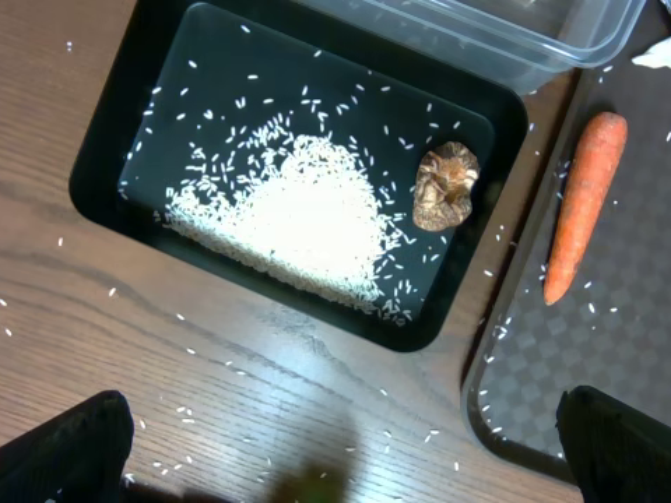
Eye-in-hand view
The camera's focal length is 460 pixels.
Q1. What's the distance between the surface at (x=27, y=264) and the surface at (x=285, y=243)? A rough figure will do. Say it as you would aloud.
A1. Eight inches.

Q2. What's the depth to the black tub near (x=134, y=127)? A rough figure will do. Say it as you would aloud.
A2. Fourteen inches.

Q3. Determine whether the surface at (x=27, y=264) is positioned at a distance of less than 18 inches from the camera. Return a boolean.
A3. True

Q4. What depth does the camera see the surface at (x=25, y=109) at? A rough figure will do. Say it as you would aloud.
A4. Fourteen inches.

Q5. What's the depth to the surface at (x=48, y=182)? A rough figure will do. Say it as you would aloud.
A5. Fourteen inches.

Q6. quick q: the surface at (x=285, y=243) under 30 inches from the cam? Return a boolean.
A6. True

